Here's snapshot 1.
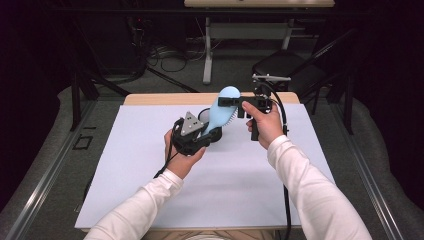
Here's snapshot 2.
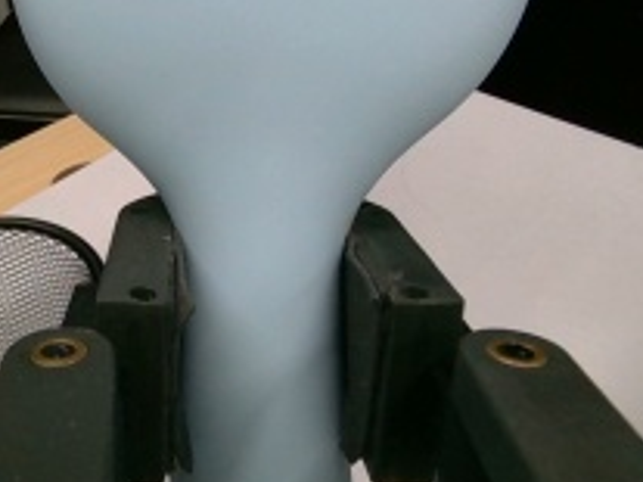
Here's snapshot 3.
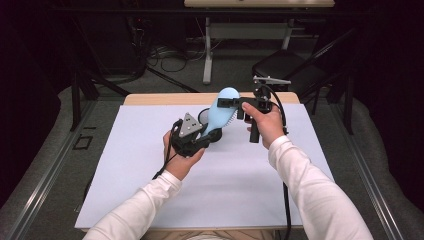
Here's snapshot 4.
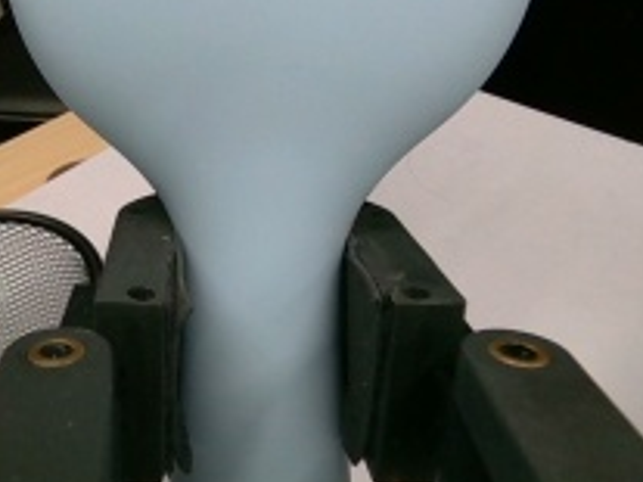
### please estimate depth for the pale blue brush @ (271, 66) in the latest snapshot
79 millimetres

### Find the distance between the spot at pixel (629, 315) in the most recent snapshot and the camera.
361 millimetres

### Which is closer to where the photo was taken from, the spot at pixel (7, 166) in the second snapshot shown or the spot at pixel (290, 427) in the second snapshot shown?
The spot at pixel (290, 427) in the second snapshot shown

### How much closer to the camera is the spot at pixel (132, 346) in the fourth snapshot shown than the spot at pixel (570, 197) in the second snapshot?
364 millimetres

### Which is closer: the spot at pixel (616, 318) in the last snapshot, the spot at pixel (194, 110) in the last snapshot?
The spot at pixel (194, 110) in the last snapshot

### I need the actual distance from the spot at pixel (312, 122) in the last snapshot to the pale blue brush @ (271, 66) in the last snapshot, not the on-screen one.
8 millimetres

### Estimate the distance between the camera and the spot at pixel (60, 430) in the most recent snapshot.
56 millimetres

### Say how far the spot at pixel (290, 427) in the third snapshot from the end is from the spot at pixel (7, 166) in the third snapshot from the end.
445 millimetres

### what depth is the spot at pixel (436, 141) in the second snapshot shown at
475 millimetres

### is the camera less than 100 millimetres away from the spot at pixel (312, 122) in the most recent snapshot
Yep

